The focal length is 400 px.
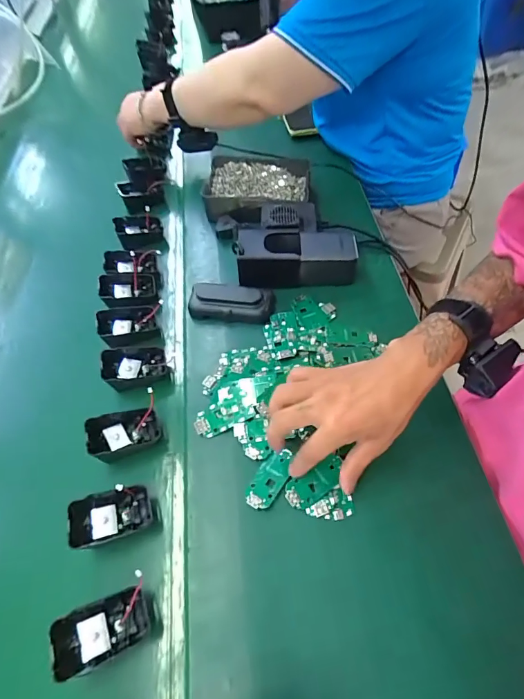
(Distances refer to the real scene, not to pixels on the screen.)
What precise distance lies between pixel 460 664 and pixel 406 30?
74.0 centimetres

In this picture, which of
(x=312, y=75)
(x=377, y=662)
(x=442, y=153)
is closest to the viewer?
(x=377, y=662)

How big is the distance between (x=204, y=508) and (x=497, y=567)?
0.277 metres

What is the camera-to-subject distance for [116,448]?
0.426 meters

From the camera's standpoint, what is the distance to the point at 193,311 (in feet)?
1.696

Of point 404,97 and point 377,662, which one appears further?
point 404,97

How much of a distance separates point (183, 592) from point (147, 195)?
0.571m

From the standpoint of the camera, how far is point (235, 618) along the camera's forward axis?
0.354m

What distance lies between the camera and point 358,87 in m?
0.583

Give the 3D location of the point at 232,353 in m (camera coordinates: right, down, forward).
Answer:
(-0.034, 0.005, 0.489)

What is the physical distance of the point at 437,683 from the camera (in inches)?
12.28

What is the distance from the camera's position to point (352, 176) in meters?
0.679

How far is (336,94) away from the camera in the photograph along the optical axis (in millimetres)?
621

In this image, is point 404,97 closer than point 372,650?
No

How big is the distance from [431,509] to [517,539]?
78mm

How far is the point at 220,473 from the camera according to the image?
1.321 ft

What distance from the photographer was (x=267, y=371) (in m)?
0.452

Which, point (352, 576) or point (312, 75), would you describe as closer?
point (352, 576)

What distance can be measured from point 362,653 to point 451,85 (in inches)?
30.40

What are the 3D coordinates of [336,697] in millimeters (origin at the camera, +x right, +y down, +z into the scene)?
(61, 280, 319)

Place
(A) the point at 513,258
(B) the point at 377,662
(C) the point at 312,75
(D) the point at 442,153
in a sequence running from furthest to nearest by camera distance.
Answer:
(D) the point at 442,153 > (C) the point at 312,75 > (A) the point at 513,258 > (B) the point at 377,662

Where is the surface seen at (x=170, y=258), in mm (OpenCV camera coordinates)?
(-140, -142, 640)

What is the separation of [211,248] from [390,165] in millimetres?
362
